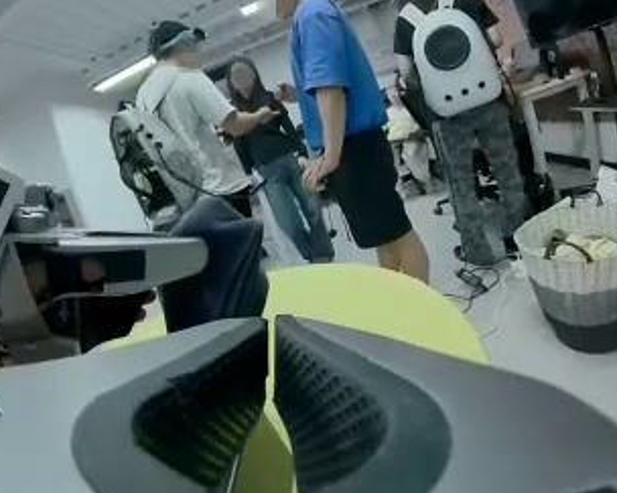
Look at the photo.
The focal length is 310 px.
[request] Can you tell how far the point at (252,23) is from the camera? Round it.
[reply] Approximately 3.76 m.
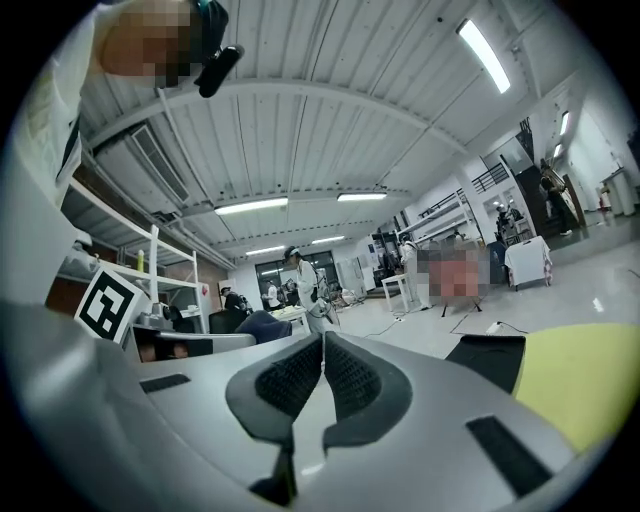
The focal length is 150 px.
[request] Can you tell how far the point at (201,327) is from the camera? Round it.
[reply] Approximately 1.98 m.
